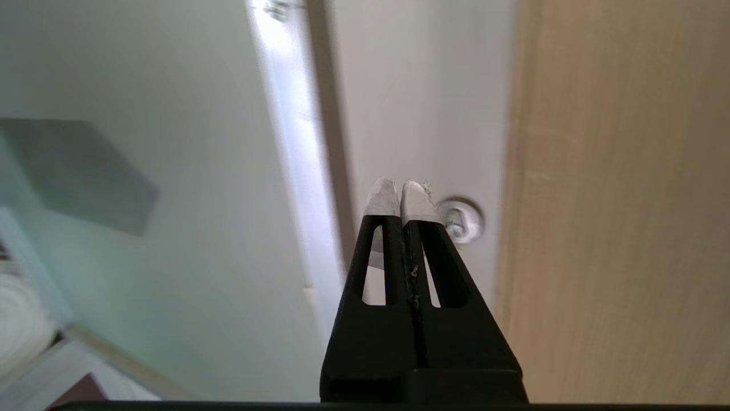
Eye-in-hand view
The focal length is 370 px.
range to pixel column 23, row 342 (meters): 0.57
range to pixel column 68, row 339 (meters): 0.60
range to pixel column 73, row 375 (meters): 0.61
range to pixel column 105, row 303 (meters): 0.57
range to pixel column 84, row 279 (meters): 0.55
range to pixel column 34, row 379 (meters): 0.57
